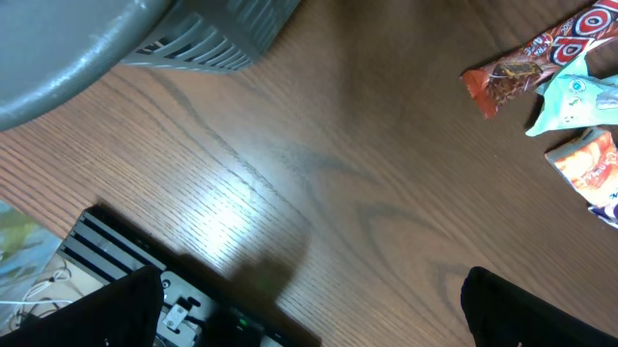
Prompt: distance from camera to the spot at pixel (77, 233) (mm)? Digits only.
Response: 334

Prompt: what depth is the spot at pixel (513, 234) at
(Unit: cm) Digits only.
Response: 34

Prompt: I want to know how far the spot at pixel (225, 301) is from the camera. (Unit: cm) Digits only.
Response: 34

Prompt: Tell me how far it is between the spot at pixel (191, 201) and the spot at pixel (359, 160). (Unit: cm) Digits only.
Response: 19

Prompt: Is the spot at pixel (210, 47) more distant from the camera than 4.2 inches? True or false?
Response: true

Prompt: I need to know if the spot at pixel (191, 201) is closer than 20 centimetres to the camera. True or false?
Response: false

